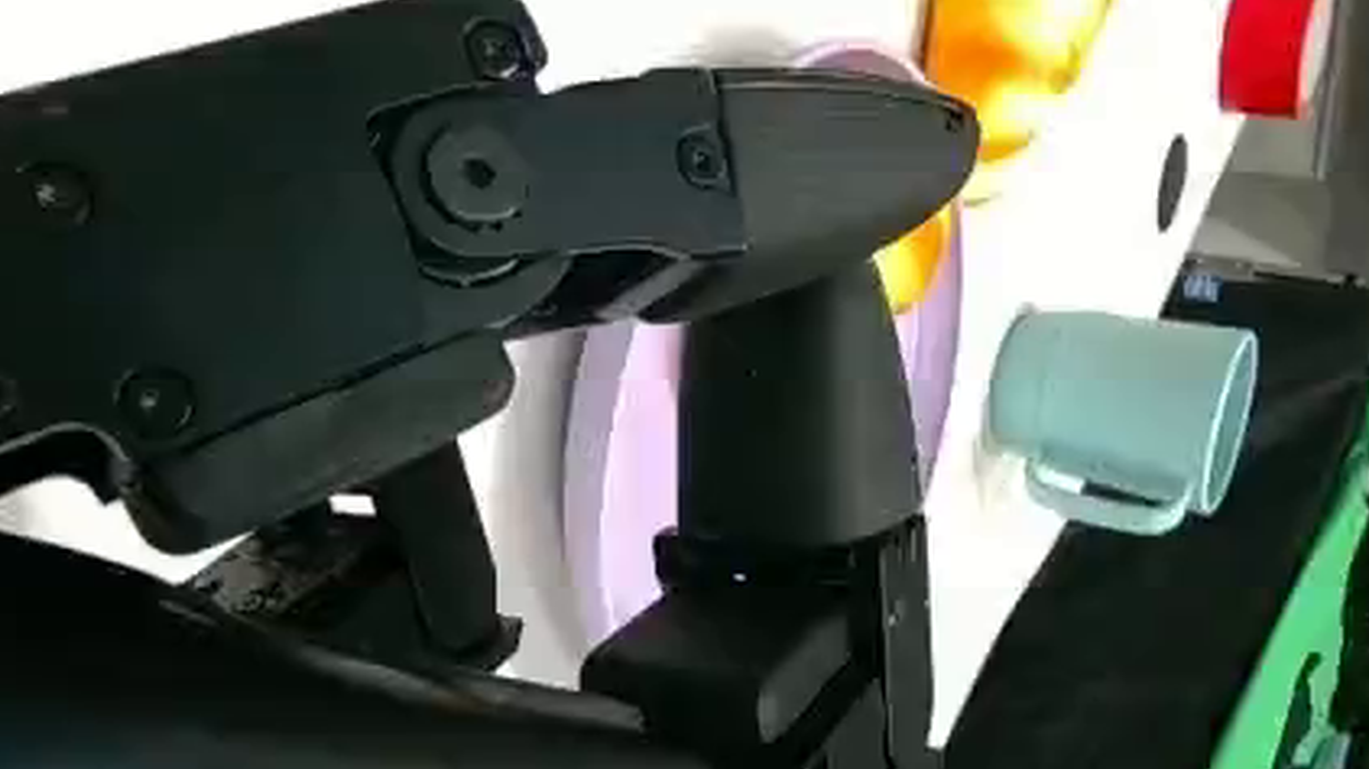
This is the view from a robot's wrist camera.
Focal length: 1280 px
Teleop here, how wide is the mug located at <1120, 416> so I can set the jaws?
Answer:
Just about 11.5 cm.
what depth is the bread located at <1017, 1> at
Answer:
39.5 cm, roughly.
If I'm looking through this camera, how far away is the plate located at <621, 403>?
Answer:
Looks like 27.3 cm.
